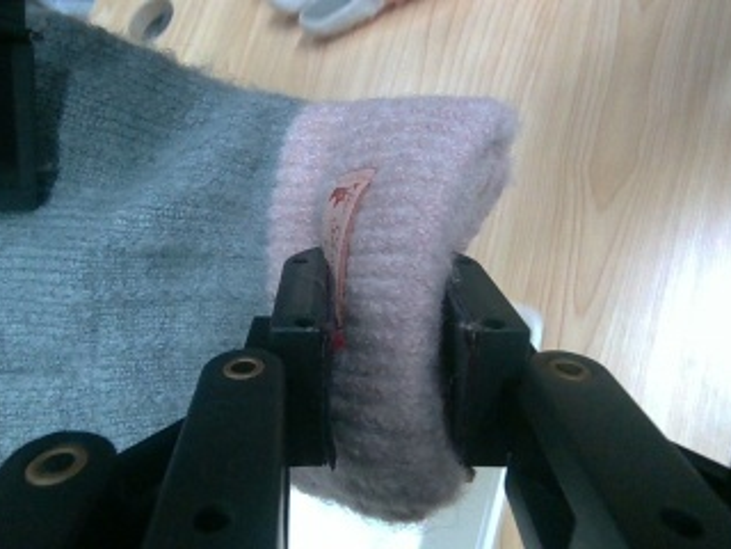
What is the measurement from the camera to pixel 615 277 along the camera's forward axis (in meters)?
0.266

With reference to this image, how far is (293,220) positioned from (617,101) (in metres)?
0.241

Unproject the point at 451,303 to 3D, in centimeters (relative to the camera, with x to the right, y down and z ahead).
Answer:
(1.5, 0.5, 8.7)

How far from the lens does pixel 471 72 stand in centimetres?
32.4

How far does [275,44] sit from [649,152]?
271 millimetres

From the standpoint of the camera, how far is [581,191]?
0.283m

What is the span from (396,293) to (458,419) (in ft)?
0.079

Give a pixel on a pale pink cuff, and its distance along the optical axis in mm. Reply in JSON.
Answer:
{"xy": [396, 216], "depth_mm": 97}

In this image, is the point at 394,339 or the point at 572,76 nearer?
the point at 394,339

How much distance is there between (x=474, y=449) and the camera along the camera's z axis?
3.20 inches

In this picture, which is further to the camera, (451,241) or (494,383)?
(451,241)

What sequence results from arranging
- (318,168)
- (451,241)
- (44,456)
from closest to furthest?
(44,456), (451,241), (318,168)

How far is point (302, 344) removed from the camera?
75mm

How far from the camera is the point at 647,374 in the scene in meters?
0.250

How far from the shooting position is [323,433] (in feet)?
0.256

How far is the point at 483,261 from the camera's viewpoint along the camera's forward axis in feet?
0.947

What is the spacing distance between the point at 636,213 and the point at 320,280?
23.6 cm

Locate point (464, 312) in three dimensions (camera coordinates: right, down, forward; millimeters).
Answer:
(16, 6, 81)
